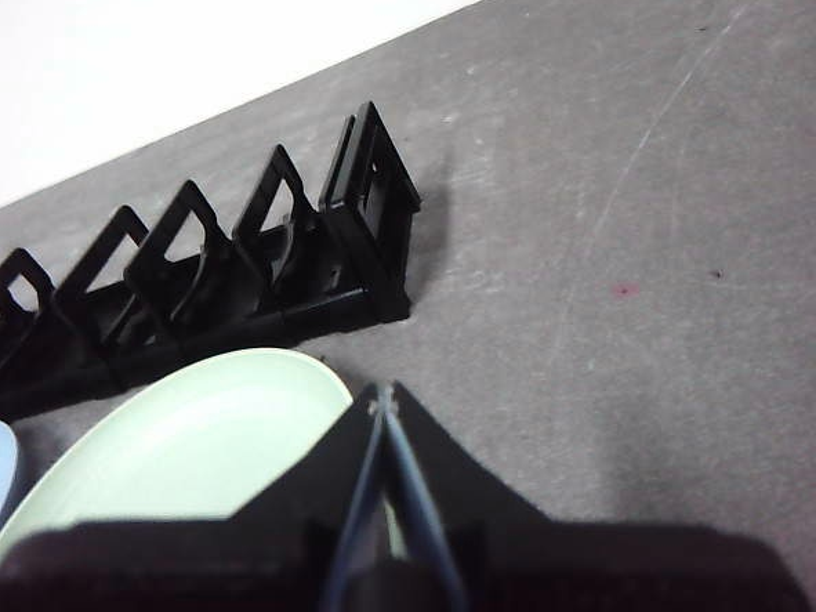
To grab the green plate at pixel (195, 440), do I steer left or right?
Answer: left
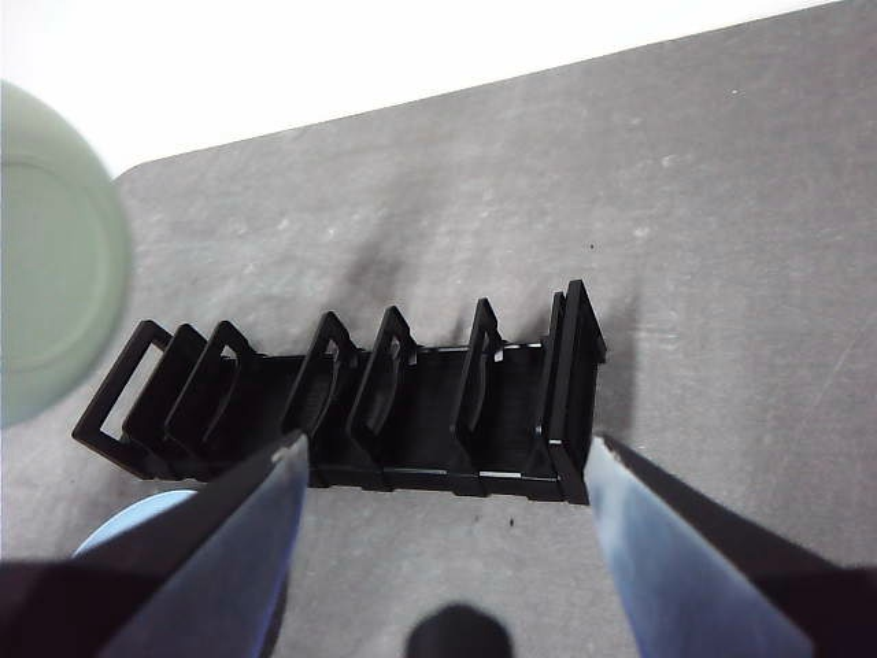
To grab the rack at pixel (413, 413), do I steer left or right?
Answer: left
